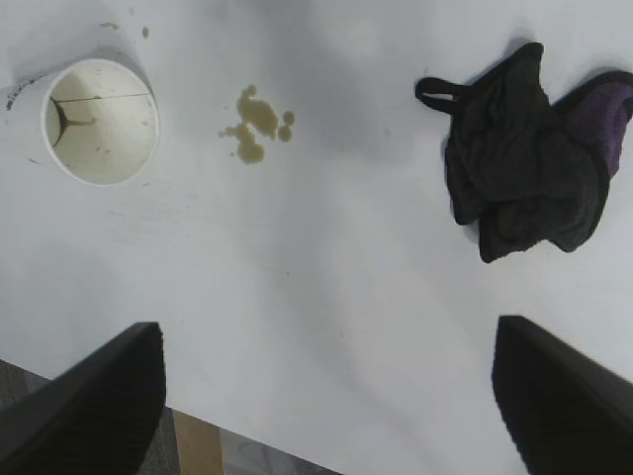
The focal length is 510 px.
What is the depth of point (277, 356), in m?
0.386
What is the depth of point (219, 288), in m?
0.395
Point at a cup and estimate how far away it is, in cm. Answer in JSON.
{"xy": [100, 120], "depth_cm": 35.4}
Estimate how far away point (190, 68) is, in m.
0.356
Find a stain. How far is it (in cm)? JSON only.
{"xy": [254, 124], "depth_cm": 34.6}
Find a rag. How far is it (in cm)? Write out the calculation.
Position in the image: (528, 173)
Opposite edges: (513, 52), (576, 248)
Size in the image = √((576 − 513)² + (248 − 52)²) = 206 px
Real size ≈ 10.4 cm
Depth = focal length × real size / size in the image = 510 × 10.4 / 206 = 25.7 cm
